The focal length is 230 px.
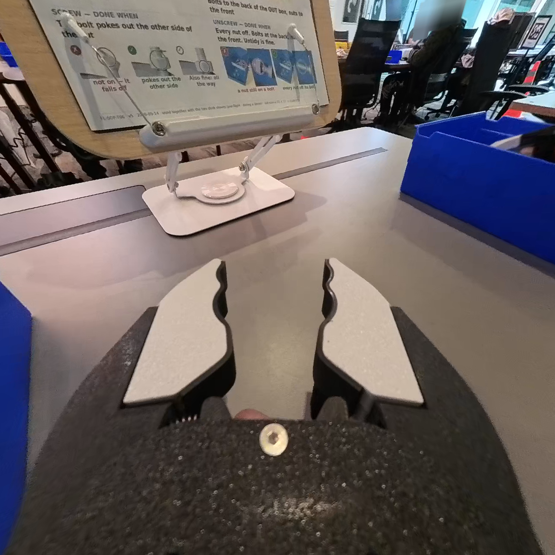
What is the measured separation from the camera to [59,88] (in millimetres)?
189

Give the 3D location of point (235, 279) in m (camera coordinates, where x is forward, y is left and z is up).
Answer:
(0.268, 0.048, -0.002)

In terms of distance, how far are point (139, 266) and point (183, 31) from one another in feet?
0.793

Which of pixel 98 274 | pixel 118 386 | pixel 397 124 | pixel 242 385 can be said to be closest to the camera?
pixel 118 386

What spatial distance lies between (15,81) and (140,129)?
184.5 centimetres

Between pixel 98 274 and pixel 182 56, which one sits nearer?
pixel 182 56

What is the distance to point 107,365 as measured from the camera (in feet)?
0.224

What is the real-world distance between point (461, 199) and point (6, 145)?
271.3 cm

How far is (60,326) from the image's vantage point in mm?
221

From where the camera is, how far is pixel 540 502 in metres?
0.141

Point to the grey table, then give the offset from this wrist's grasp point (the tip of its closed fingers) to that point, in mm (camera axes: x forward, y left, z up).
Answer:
(345, 228), offset (200, -102, 63)

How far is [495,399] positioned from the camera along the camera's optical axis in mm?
182

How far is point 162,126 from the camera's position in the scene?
21.3 cm

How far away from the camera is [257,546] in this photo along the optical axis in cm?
3.7

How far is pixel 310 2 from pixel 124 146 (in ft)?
0.948

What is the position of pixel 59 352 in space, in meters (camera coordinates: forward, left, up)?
(0.203, 0.190, -0.066)

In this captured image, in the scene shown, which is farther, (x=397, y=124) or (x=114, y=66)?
(x=397, y=124)

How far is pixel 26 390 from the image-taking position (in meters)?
0.177
